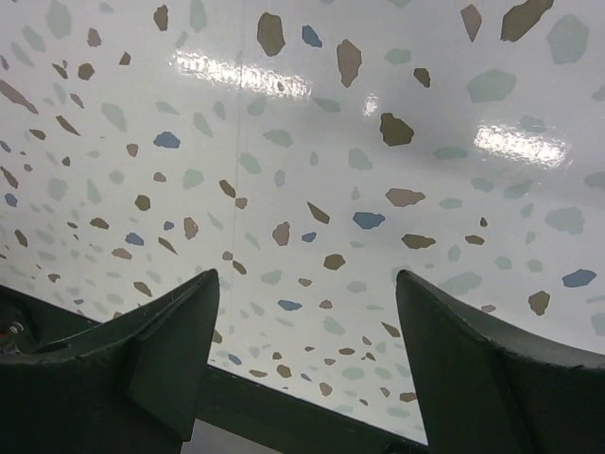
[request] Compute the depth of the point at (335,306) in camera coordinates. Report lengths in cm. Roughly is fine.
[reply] 27
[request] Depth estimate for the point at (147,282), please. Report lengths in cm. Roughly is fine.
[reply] 32
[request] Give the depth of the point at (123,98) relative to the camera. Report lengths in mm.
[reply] 225
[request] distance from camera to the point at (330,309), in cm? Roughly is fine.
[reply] 28
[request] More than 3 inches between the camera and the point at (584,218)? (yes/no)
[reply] Yes
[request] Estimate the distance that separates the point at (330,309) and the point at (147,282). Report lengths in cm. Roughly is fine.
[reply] 16
